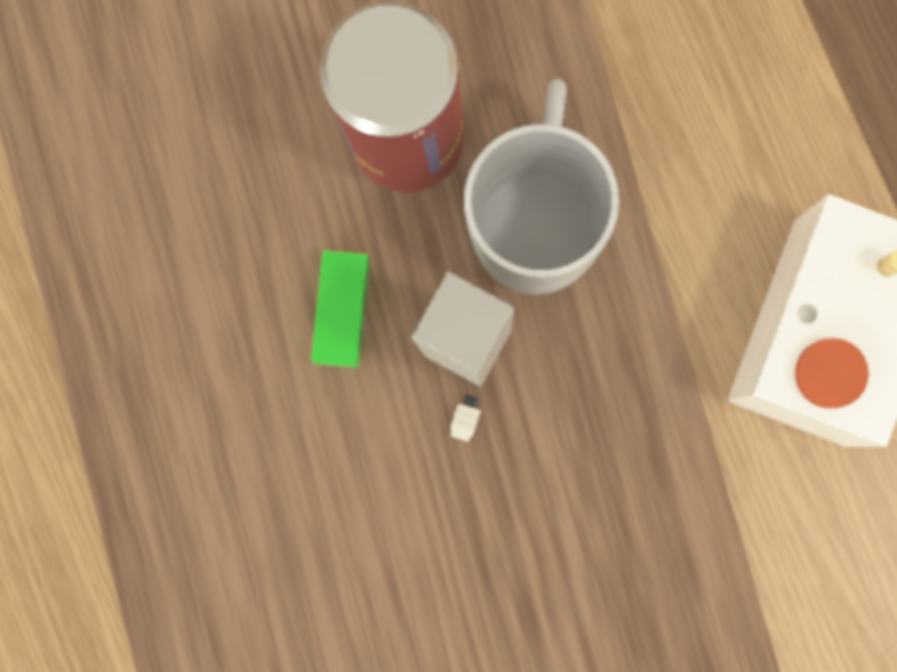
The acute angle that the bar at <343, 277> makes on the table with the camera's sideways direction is 84 deg.
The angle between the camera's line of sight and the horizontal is 83 deg.
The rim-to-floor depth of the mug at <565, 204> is 3 inches.
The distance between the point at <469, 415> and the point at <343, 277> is 4 inches.
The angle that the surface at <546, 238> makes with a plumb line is 90 deg.
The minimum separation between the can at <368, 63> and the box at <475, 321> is 3 inches.
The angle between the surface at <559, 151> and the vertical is 1 deg.
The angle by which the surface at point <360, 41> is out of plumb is 90 deg.
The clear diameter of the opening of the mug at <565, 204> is 3 inches.
